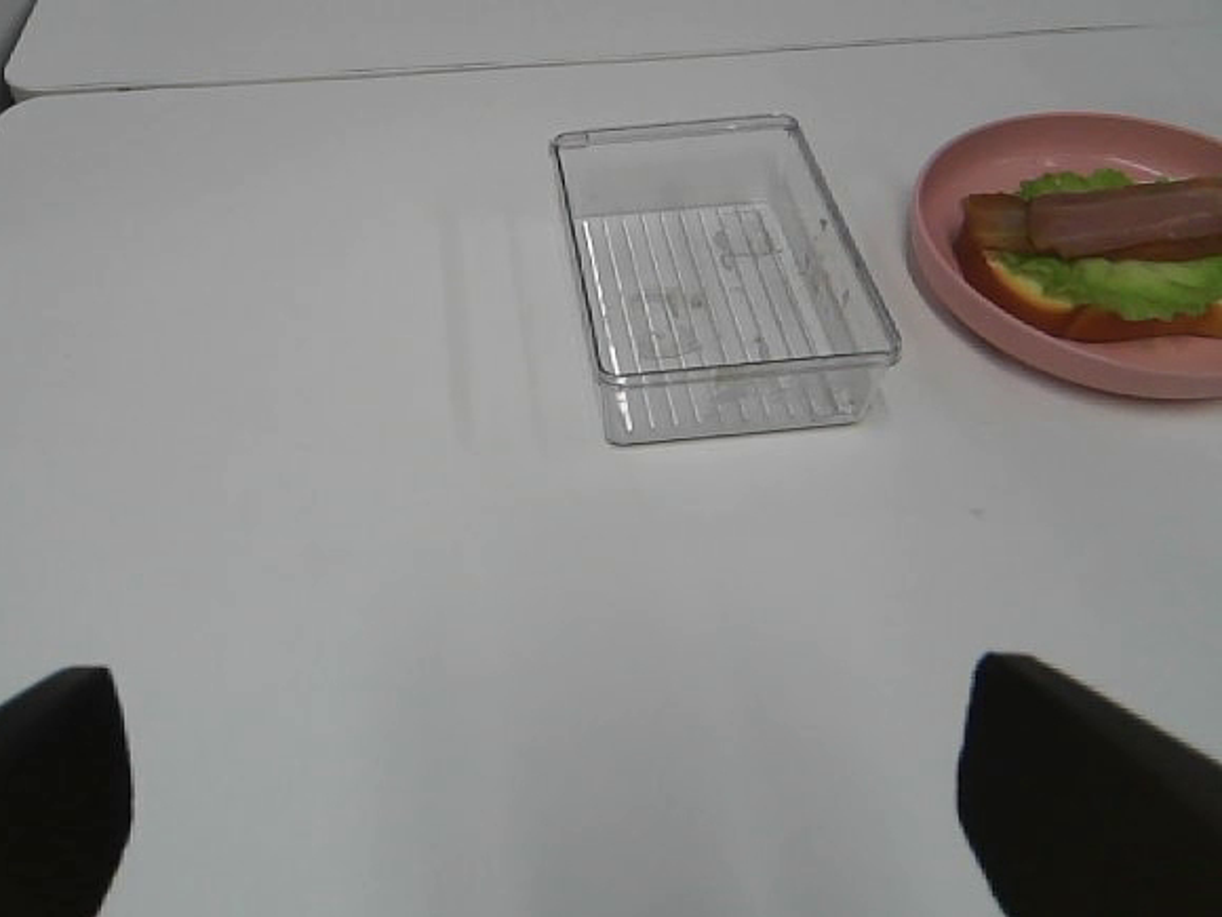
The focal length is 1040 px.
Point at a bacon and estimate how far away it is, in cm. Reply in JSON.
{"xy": [1145, 216], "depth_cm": 50.3}
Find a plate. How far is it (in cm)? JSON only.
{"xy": [1003, 152], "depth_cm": 59.8}
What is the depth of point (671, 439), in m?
0.480
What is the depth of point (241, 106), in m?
0.669
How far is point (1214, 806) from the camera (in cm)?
8.5
